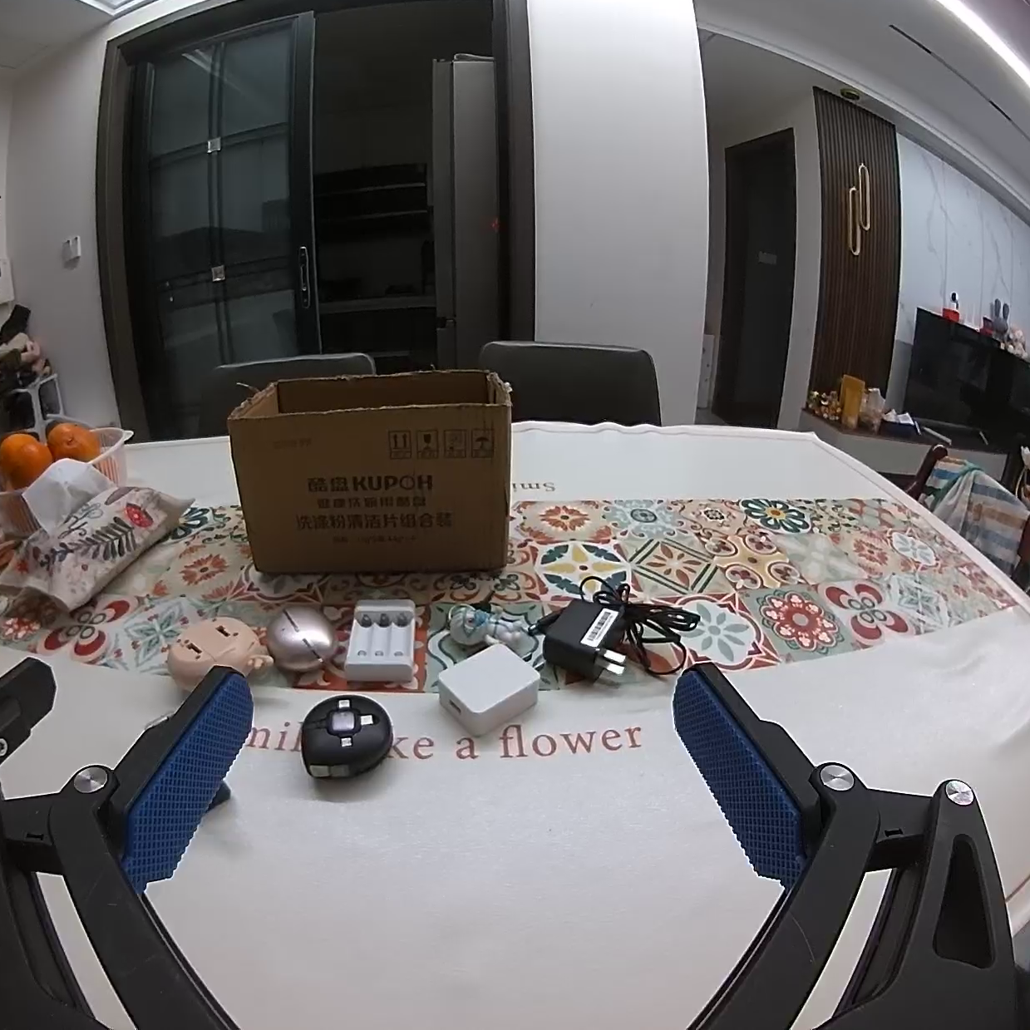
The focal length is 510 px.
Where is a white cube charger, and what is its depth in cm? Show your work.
Location: (489, 687)
Edges: (450, 712), (529, 663)
Size in the image = √((529 − 450)² + (712 − 663)²) = 93 px
Real size ≈ 5.8 cm
Distance = focal length × real size ÷ size in the image = 510 × 5.8 ÷ 93 = 31.8 cm
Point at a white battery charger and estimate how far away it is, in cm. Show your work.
Location: (381, 640)
Edges: (348, 641), (414, 641)
Size in the image = 414 − 348 = 66 px
Real size ≈ 4.8 cm
Distance = focal length × real size ÷ size in the image = 510 × 4.8 ÷ 66 = 37.1 cm
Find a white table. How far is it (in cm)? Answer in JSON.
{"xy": [537, 864], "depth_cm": 21.5}
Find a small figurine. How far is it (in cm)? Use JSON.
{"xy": [483, 625], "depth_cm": 35.5}
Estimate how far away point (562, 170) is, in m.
1.28
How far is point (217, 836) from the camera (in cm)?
22.0
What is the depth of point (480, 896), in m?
0.20
